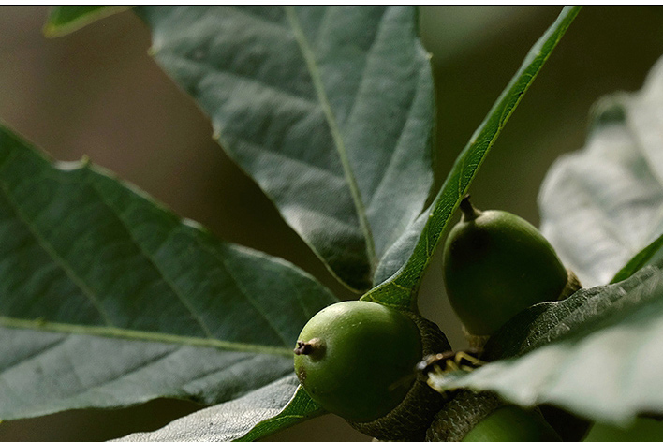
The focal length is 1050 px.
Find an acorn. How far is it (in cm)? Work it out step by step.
Location: (370, 365)
Edges: (306, 324), (435, 410)
Size in pixels = √((435 − 306)² + (410 − 324)²) = 155 px
Real size ≈ 1.9 cm
Distance = focal length × real size / size in pixels = 1050 × 1.9 / 155 = 12.9 cm
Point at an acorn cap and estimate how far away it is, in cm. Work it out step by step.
Location: (416, 394)
Edges: (391, 439), (440, 329)
Size in pixels = √((440 − 391)² + (439 − 329)²) = 120 px
Real size ≈ 1.5 cm
Distance = focal length × real size / size in pixels = 1050 × 1.5 / 120 = 13.1 cm
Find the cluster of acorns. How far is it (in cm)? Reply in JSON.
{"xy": [458, 430], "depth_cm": 12.7}
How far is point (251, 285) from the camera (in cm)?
16.5
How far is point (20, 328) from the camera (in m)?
0.172
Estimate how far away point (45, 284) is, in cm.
17.3
